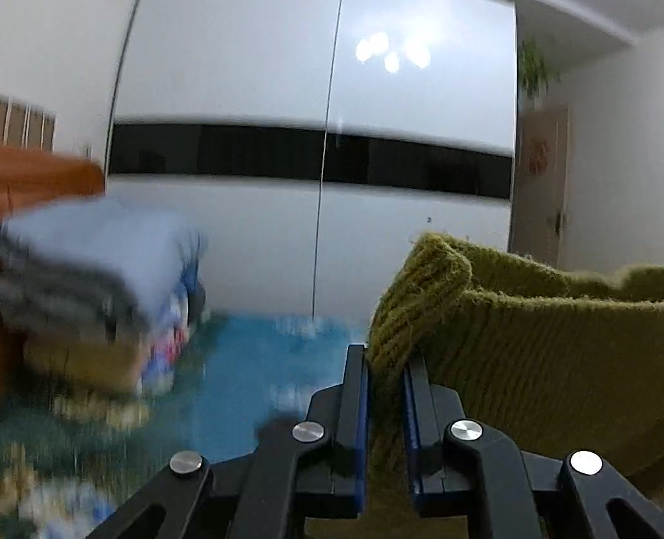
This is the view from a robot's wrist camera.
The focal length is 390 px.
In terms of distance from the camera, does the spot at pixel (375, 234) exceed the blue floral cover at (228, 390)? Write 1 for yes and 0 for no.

1

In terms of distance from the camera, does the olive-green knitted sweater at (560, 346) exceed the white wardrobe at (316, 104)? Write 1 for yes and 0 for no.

0

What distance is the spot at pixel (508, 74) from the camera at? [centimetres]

181.3 cm

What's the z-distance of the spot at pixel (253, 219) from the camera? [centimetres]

178.3 cm

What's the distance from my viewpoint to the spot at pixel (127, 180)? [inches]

65.8 in

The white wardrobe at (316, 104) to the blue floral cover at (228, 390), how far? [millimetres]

1334 mm

